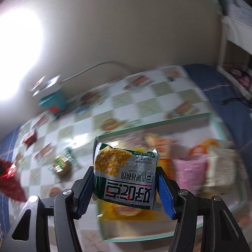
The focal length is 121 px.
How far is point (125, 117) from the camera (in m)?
0.322
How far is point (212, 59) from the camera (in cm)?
36.0
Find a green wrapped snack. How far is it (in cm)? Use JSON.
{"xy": [62, 165], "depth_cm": 27.0}
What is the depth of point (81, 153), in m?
0.298
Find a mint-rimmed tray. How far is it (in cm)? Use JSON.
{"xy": [208, 117], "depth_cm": 24.4}
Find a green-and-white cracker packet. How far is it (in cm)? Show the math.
Pixel: (125, 175)
Opposite edges: (93, 172), (155, 180)
Size in pixels = sqrt((155 - 93)**2 + (180 - 172)**2) = 63 px
True size ~ 5.6 cm
Distance from the camera = focal length * true size / size in pixels = 121 * 5.6 / 63 = 10.8 cm
